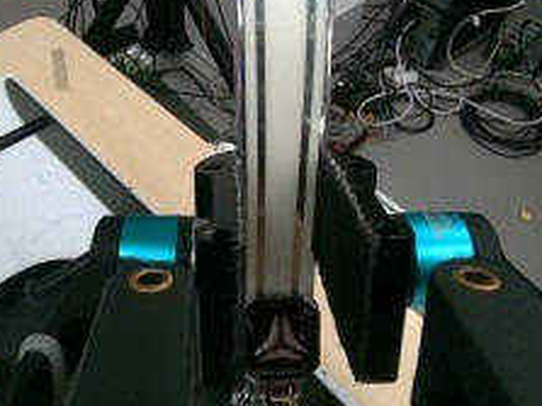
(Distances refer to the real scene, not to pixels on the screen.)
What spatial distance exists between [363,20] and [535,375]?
1.532 m

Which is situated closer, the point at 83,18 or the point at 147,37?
the point at 83,18

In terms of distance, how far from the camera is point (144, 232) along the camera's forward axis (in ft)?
0.275

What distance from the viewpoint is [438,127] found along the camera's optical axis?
1.361 metres

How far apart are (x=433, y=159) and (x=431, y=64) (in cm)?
33.6

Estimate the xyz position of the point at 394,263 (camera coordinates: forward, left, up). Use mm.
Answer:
(78, -18, -9)

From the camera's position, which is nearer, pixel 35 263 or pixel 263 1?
pixel 263 1

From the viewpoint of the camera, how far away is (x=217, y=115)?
1344 mm

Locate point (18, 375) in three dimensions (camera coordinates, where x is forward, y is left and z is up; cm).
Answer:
(5.5, 2.7, -1.8)

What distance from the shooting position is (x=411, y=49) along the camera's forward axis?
1.488 metres

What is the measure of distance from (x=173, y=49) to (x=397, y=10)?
61.4 centimetres

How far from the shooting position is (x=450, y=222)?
86 mm

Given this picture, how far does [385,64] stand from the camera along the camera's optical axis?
1453 mm

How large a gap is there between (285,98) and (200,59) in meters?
1.422

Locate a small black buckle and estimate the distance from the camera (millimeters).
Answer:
(278, 336), 110 millimeters

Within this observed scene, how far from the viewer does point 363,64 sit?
1448mm

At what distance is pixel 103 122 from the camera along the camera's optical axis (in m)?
0.470

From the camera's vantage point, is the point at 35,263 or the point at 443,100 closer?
the point at 35,263
